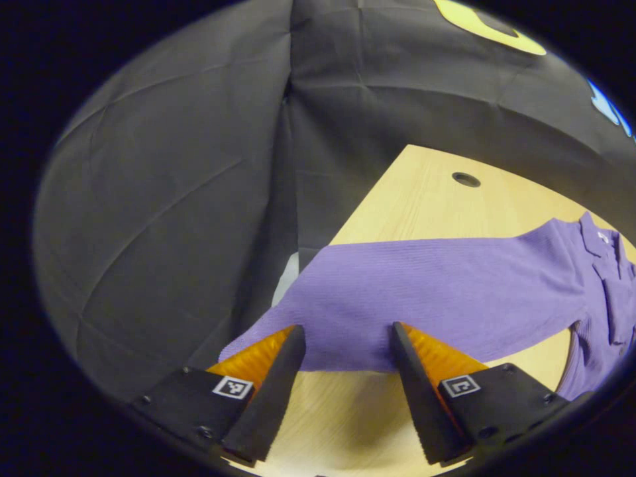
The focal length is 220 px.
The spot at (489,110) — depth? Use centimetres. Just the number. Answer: 26.7
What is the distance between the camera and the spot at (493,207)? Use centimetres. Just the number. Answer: 23.0
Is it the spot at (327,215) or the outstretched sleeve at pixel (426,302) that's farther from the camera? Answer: spot at (327,215)
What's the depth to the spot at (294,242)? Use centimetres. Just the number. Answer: 91.2
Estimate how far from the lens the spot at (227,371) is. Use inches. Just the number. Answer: 2.9
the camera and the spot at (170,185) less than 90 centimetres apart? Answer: Yep.
